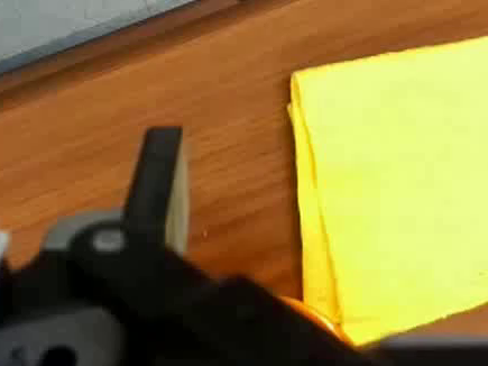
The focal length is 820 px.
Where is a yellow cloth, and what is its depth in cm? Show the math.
Pixel: (430, 190)
Edge pixels: (399, 53), (447, 315)
Apparent size = √((447 − 399)² + (315 − 53)²) = 266 px
True size ≈ 15.6 cm
Distance from the camera = focal length × true size / apparent size = 820 × 15.6 / 266 = 48.1 cm
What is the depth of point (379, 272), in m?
0.464
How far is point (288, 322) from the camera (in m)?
0.090
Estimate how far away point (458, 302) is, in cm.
47.7
